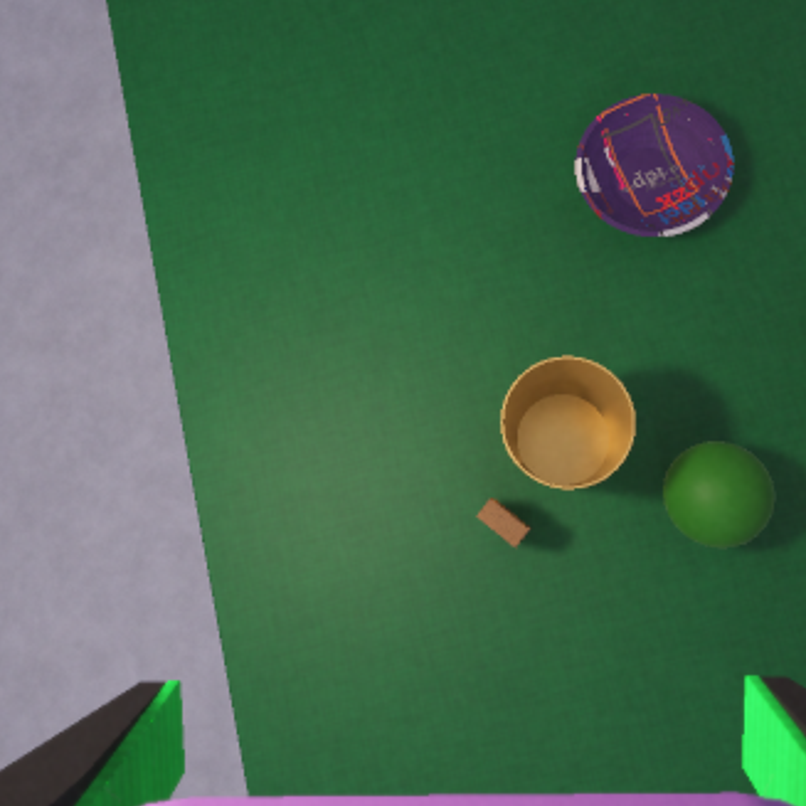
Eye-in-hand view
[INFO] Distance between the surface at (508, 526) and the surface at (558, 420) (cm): 9.4 cm
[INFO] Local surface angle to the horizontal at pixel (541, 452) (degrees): 1°
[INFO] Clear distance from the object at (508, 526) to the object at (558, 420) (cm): 2.6 cm
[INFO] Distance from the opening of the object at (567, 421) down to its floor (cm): 10.0 cm
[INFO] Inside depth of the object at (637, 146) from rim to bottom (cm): 2.3 cm
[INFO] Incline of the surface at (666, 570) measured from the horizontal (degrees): 0°
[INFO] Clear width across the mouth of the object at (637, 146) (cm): 10.1 cm
